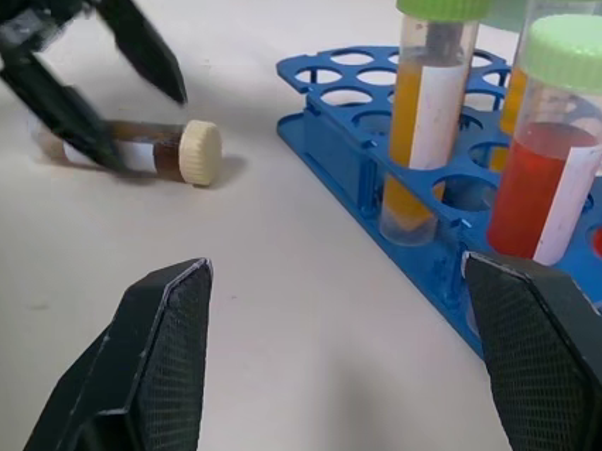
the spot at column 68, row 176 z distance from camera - 32cm.
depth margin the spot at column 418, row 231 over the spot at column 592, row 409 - 19cm.
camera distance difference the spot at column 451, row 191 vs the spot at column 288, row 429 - 6cm.
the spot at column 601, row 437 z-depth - 6cm.
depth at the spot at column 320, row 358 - 21cm.
